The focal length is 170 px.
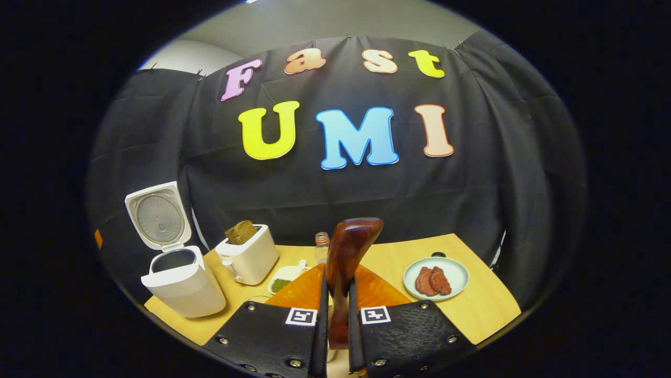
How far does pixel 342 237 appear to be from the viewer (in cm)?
8.7

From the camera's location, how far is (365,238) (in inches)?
3.40

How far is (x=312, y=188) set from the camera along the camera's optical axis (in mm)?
778

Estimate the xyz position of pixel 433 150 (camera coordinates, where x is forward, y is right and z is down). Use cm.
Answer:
(65.7, 44.4, -21.0)

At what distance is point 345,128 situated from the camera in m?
0.70

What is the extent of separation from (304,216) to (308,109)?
582 millimetres

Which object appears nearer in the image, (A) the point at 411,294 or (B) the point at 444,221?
(A) the point at 411,294

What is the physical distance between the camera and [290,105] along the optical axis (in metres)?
0.68

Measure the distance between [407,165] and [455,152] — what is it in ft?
0.89

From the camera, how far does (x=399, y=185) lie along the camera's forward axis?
2.361 feet

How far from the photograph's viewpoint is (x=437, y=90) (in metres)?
0.58

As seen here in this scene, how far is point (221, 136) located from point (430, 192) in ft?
3.67

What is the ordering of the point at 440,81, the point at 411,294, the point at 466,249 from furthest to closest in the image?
the point at 440,81 > the point at 466,249 > the point at 411,294

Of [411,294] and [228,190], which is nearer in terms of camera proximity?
[411,294]

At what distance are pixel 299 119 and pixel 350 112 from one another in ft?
0.78

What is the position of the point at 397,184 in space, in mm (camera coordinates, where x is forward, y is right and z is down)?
(721, 274, -36)

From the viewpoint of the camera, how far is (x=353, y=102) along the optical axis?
26.38 inches

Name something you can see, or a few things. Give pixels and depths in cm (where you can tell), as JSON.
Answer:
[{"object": "wooden spoon", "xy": [348, 256], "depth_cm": 9.0}, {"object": "pale plate", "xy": [435, 278], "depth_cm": 34.3}, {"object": "bench", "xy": [487, 310]}, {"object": "bottle", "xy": [321, 244], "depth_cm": 36.7}, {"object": "rice cooker", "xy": [181, 283]}, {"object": "toaster", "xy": [249, 256], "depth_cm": 42.0}]
